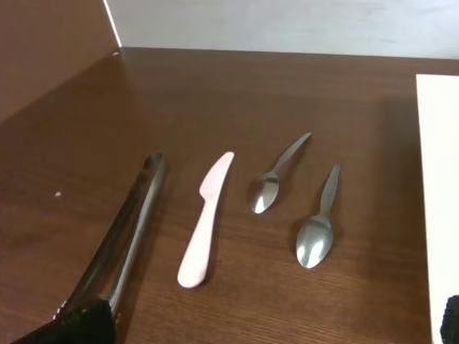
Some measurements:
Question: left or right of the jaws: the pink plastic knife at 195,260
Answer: left

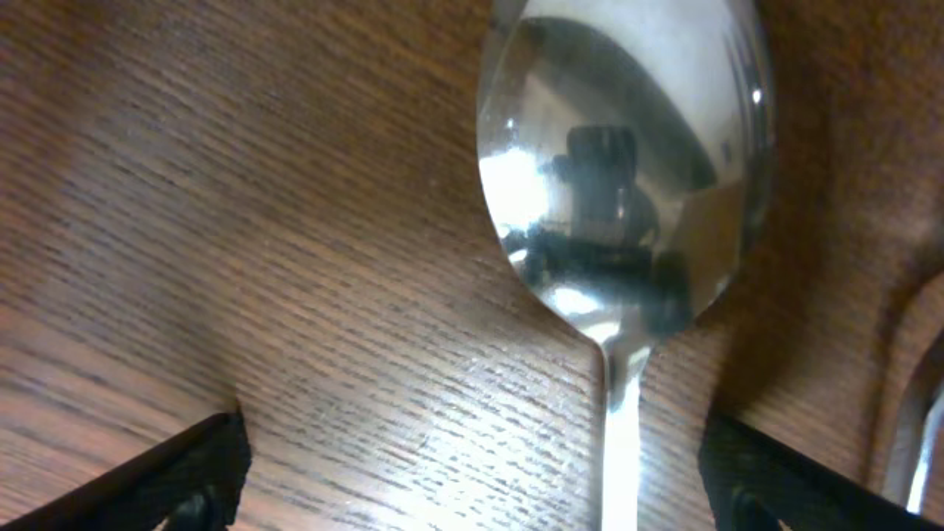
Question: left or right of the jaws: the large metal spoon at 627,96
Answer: right

